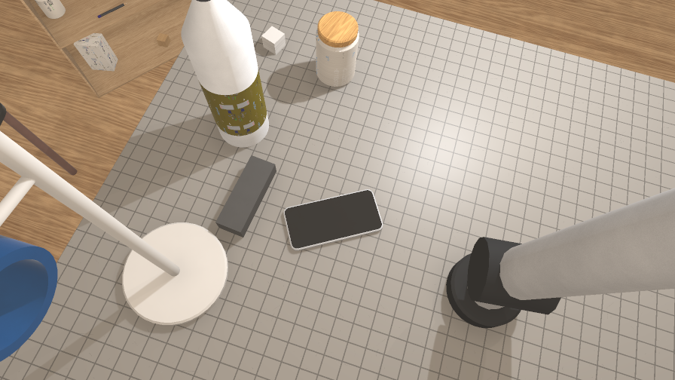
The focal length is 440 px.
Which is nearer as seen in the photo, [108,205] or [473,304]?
[473,304]

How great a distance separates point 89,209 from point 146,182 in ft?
1.120

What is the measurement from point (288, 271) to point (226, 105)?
0.269m

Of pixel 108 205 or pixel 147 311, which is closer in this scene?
pixel 147 311

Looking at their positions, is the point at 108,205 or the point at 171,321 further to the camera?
the point at 108,205

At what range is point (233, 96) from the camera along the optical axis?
622 millimetres

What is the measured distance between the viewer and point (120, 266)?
0.673 meters

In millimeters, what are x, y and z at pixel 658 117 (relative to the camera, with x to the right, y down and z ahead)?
(600, -135, 819)

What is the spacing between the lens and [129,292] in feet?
2.116

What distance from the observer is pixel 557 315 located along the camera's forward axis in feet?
2.201

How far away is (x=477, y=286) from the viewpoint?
0.557 meters

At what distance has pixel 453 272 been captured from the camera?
65.7 cm

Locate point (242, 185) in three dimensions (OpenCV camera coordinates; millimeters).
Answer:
(-153, -7, 702)

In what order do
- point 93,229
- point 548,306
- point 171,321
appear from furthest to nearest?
point 93,229, point 171,321, point 548,306

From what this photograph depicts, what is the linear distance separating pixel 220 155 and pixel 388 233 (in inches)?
12.40

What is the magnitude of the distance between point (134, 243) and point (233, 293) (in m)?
0.202

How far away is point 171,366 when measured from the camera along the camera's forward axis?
0.621 meters

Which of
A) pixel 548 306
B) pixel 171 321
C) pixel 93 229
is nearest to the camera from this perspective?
pixel 548 306

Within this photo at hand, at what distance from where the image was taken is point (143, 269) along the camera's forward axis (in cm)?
65.9

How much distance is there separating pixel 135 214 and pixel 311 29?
48.0cm

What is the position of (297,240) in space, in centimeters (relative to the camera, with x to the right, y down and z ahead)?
(-6.4, 8.0, 69.1)

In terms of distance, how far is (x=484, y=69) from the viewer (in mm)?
846

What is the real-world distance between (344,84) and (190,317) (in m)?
0.476
